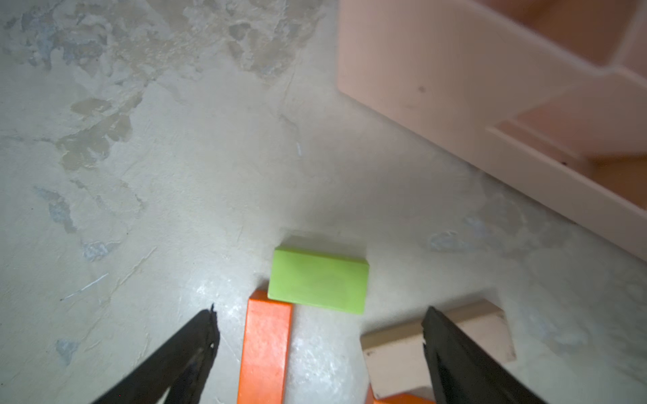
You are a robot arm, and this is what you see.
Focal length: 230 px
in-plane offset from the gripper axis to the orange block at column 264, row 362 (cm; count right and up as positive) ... -3.7, -6.6
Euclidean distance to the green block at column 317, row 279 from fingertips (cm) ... 4.9
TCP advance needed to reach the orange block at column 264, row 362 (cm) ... 2.5
